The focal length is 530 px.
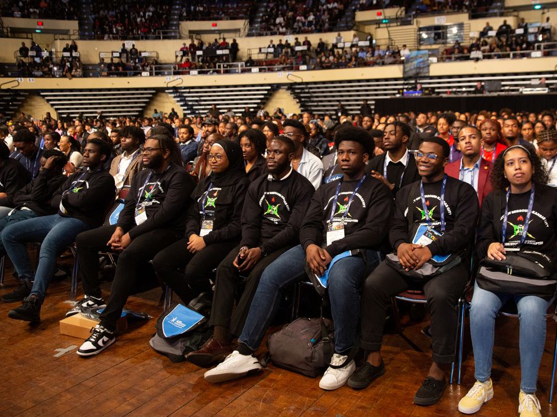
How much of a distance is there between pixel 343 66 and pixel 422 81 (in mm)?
3371

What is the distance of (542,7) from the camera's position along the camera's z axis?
21.6m

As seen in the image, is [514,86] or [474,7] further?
[474,7]

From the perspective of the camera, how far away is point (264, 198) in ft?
12.3

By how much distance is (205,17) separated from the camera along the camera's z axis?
27808 millimetres

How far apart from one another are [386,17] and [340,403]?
80.1 ft

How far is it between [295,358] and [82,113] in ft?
77.3

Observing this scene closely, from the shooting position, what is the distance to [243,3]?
28.5 m

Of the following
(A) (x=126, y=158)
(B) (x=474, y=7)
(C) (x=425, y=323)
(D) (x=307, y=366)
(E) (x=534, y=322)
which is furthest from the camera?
(B) (x=474, y=7)

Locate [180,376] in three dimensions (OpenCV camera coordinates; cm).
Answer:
(-59, 101, 319)

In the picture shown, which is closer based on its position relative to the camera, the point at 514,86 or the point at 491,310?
the point at 491,310

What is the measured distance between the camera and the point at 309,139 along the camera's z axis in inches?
323

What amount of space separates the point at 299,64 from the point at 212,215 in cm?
2014

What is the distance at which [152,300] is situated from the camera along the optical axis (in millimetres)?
4580

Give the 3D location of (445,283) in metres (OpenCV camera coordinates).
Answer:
(0.94, 0.42, 2.91)

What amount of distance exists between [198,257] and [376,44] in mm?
22617

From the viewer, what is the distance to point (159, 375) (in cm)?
321

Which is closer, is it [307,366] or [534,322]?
[534,322]

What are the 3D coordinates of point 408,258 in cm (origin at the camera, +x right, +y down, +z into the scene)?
(75, 29, 299)

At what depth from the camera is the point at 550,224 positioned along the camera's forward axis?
2.90m

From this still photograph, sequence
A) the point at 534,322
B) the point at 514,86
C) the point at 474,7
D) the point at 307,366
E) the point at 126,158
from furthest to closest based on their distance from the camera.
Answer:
the point at 474,7
the point at 514,86
the point at 126,158
the point at 307,366
the point at 534,322

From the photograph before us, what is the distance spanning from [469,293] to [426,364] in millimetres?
545

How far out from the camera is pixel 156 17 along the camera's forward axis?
28.0 m
